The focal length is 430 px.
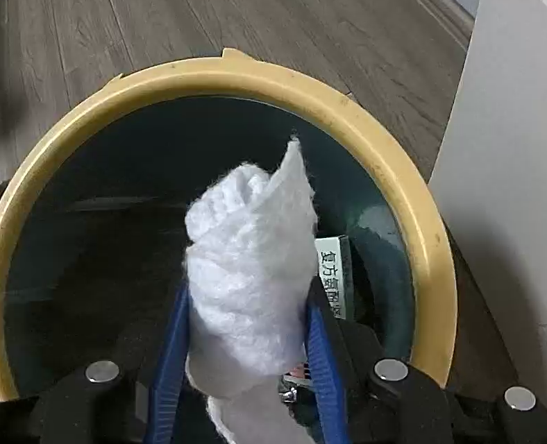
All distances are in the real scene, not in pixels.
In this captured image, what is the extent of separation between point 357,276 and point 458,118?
145 mm

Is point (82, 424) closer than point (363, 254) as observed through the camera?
Yes

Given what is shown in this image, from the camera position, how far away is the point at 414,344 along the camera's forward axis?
0.550ft

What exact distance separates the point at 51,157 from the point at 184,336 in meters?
0.18

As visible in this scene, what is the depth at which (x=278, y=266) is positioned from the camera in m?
0.10

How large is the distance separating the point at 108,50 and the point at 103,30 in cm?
5.6

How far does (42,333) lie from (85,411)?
21.4 centimetres

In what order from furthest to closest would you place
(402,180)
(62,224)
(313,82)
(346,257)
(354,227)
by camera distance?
1. (346,257)
2. (354,227)
3. (62,224)
4. (313,82)
5. (402,180)

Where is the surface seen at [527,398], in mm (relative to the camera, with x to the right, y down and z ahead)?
(51, 36, 68)

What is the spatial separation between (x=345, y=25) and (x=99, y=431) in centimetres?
56.2

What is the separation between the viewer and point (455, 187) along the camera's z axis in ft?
1.09

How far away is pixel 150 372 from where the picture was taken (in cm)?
8.0

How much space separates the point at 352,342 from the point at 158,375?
43 mm

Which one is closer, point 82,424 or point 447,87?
point 82,424

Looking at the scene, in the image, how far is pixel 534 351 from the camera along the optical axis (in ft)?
0.97

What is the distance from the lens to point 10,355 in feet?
0.69

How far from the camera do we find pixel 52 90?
0.61 metres

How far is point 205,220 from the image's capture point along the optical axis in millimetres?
104

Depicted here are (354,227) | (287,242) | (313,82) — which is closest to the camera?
(287,242)

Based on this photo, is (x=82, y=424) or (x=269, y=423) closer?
(x=82, y=424)

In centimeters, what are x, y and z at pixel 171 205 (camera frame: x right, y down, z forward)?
(-7.6, -1.2, 31.0)

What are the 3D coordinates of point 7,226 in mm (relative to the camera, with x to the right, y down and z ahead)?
(-160, 5, 222)

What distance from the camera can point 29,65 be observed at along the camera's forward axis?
0.65 m
